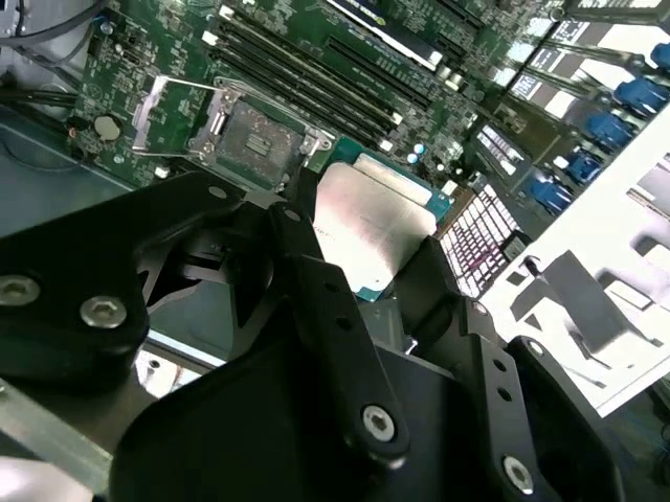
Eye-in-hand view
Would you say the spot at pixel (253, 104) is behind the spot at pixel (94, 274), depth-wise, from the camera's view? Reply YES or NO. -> YES
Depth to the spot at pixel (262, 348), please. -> Estimated at 7.8 cm.
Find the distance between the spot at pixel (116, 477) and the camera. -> 5.2 cm, roughly.
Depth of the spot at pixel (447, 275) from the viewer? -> The spot at pixel (447, 275) sits about 13.7 cm away.
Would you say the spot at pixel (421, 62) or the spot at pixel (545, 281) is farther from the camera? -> I'd go with the spot at pixel (545, 281).
